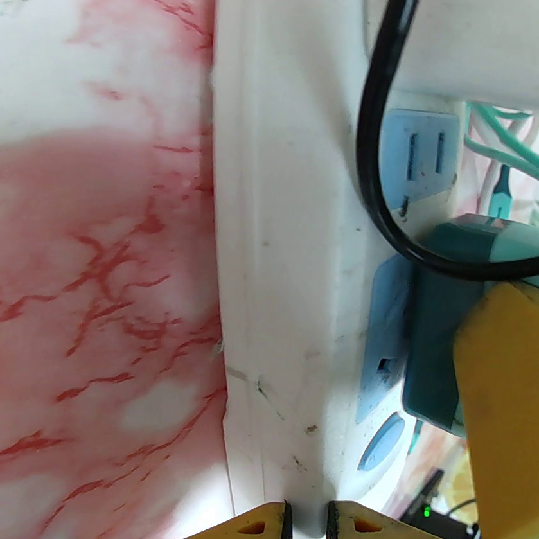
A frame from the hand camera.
(1) Measuring horizontal pixel position from the image's left edge, is the socket at x=284, y=281 farther from that edge than the teal plug at x=435, y=345?
Solution: no
(2) Wiping the photo from its left edge toward its right edge, which gets reached sooner, the socket at x=284, y=281 or the teal plug at x=435, y=345?
Solution: the socket
